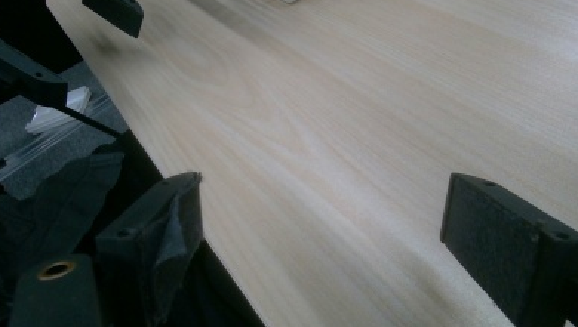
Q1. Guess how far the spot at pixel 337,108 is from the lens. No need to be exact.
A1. The camera is 17 centimeters from the spot at pixel 337,108.

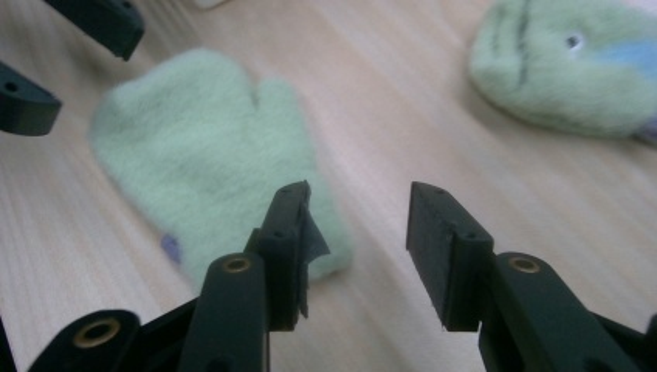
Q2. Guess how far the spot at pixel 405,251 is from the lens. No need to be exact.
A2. The camera is 13 centimeters from the spot at pixel 405,251.

